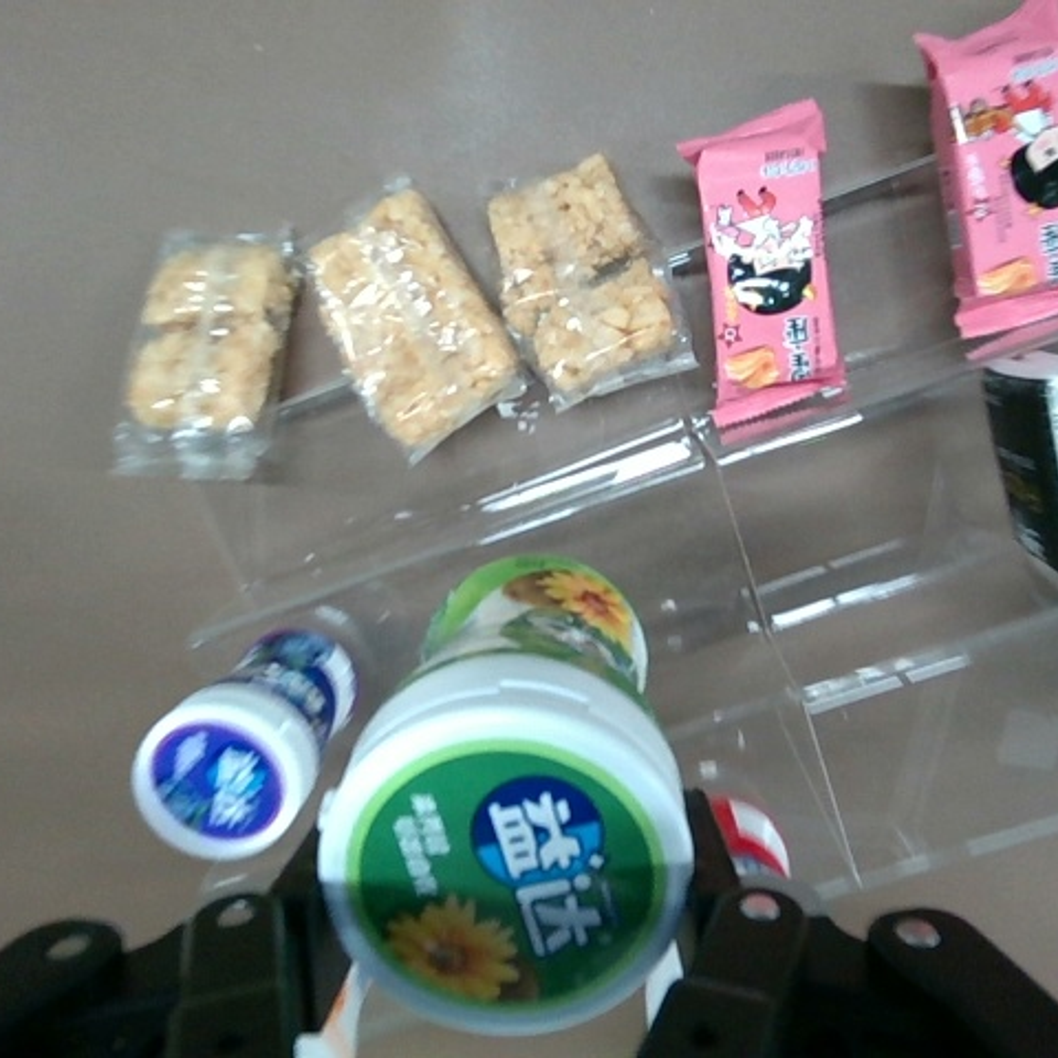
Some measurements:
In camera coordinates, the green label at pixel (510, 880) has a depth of 0.121m.
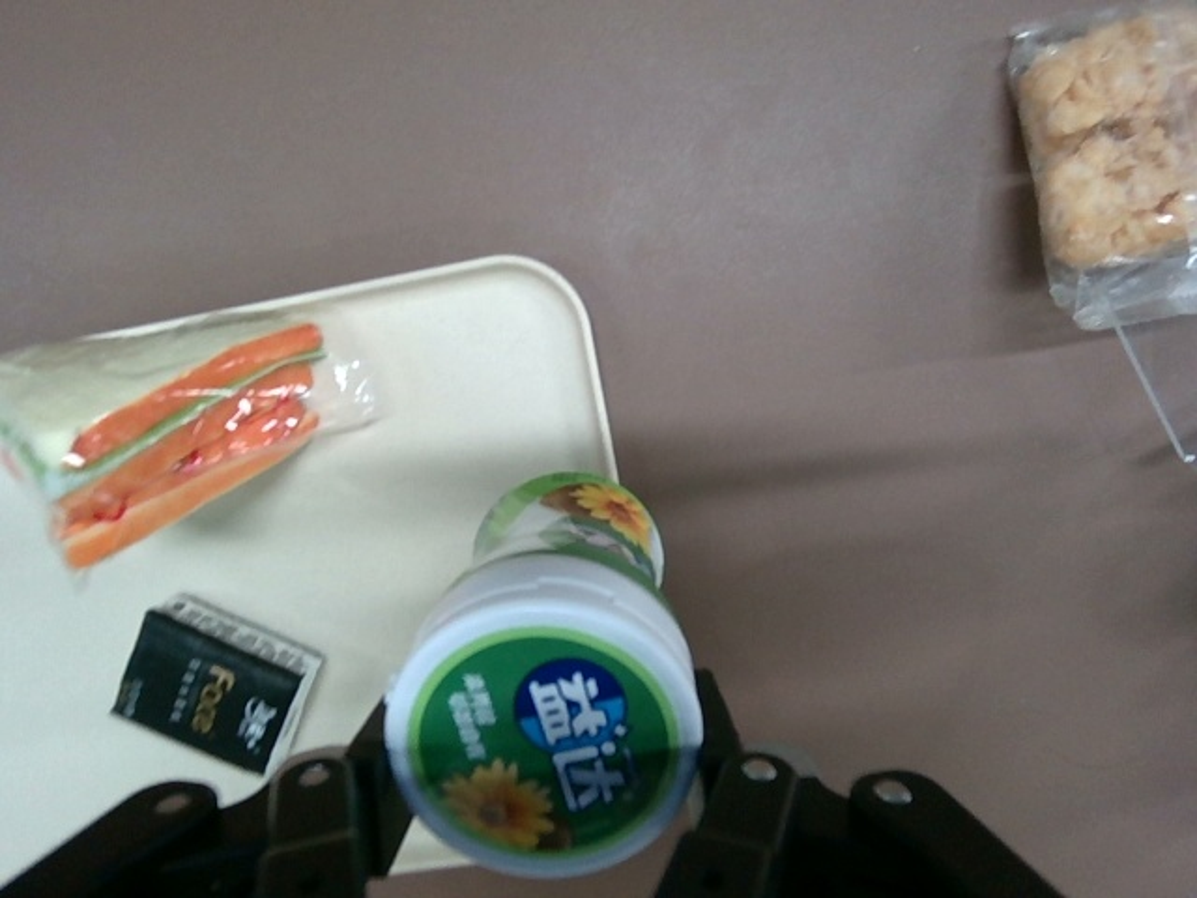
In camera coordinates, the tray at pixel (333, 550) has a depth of 0.322m.
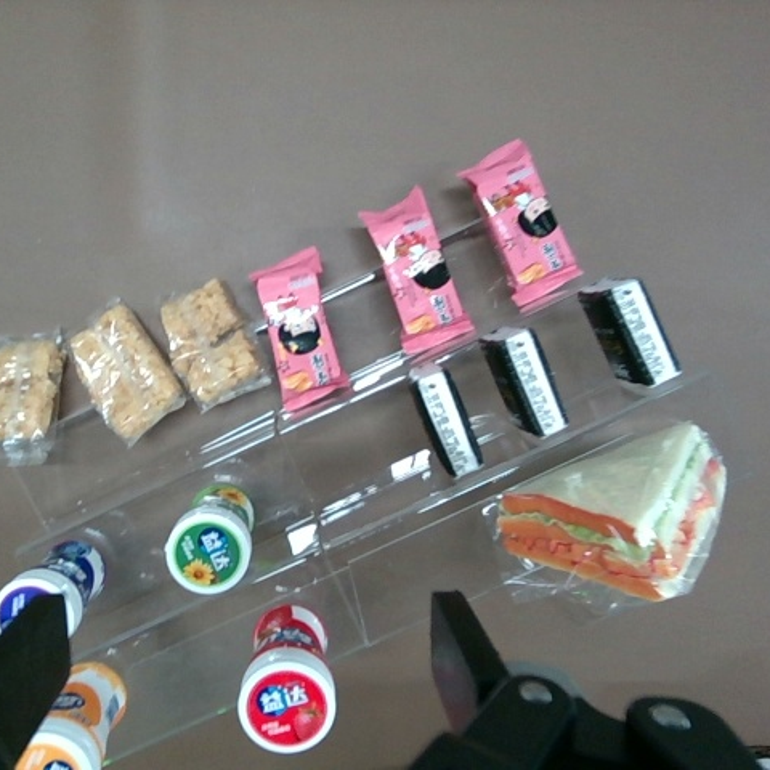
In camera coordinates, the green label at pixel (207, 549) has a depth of 0.408m.
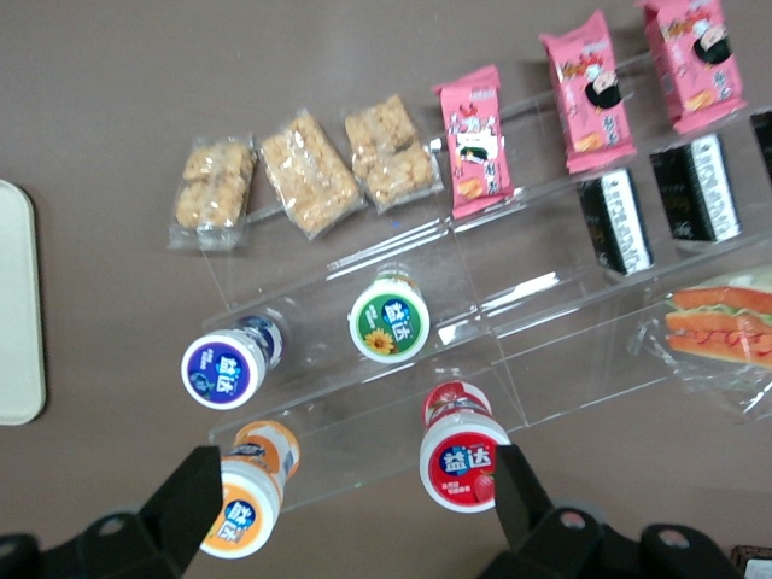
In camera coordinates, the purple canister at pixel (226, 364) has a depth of 0.324m.
